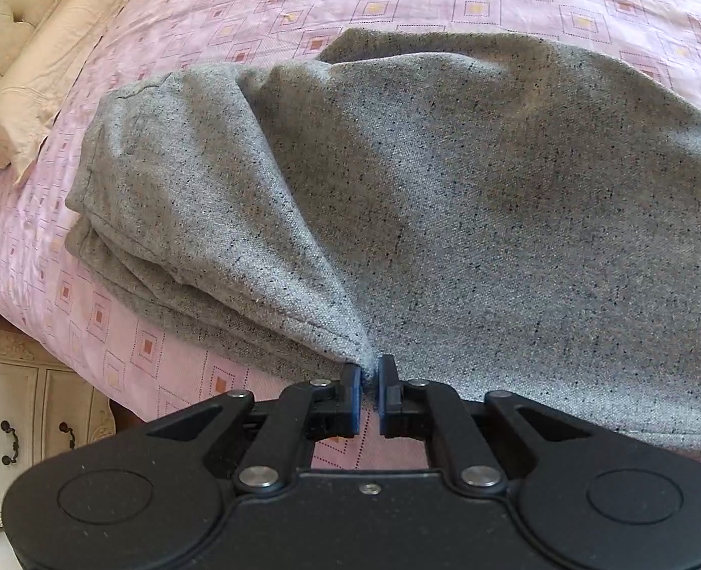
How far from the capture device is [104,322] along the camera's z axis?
28.2 cm

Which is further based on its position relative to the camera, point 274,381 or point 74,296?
point 74,296

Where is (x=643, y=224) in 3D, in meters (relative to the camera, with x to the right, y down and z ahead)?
(0.136, -0.028, 0.135)

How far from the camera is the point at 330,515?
0.173ft

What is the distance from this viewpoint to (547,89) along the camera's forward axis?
149mm

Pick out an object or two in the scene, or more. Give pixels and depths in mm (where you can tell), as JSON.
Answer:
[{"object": "beige pillow", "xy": [39, 90]}, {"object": "cream nightstand", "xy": [30, 413]}, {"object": "grey pants", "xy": [468, 211], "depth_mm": 166}]

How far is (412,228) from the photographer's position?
173 mm

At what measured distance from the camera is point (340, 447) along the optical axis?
189 millimetres

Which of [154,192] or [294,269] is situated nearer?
[294,269]

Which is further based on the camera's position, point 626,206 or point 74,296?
point 74,296

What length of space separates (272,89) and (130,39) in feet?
1.42

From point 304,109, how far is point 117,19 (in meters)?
0.67

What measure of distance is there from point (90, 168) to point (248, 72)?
0.16 m

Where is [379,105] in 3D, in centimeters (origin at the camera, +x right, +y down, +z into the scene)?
(1.4, -9.2, 17.8)

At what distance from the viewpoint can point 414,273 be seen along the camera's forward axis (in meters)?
0.17

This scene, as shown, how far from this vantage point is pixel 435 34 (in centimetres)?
18.3

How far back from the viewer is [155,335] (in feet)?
0.83

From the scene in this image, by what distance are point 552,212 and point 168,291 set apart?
0.22 metres
